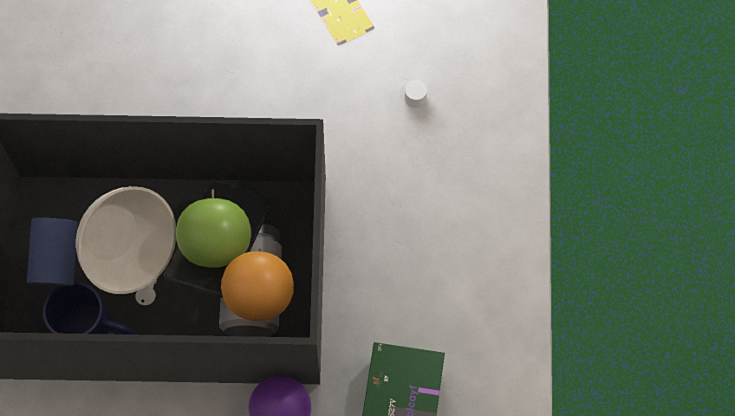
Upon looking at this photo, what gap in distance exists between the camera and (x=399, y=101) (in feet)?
5.836

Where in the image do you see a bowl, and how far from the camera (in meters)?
[126, 239], 1.581 meters

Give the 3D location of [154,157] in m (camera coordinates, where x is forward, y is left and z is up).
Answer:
(1.671, 0.250, 0.060)

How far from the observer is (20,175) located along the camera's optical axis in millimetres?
1730

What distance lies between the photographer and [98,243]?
1560 millimetres

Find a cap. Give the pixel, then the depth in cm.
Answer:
[415,94], 175.7 cm

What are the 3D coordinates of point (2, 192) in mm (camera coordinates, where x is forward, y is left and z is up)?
(1647, 424, 18)

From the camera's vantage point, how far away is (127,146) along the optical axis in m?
1.644

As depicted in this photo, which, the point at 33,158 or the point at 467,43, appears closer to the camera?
the point at 33,158

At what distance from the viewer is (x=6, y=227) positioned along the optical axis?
167.0 cm

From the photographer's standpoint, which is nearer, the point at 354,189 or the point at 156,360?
the point at 156,360

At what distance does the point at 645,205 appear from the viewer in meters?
2.649

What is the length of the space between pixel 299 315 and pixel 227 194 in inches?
6.53

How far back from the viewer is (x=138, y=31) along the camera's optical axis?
181.0cm

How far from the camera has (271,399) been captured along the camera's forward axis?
1568 millimetres

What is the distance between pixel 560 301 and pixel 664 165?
34.1 cm

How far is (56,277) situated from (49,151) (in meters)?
0.182

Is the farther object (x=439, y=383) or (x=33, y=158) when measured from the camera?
(x=33, y=158)

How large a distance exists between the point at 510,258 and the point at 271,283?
1.114 feet
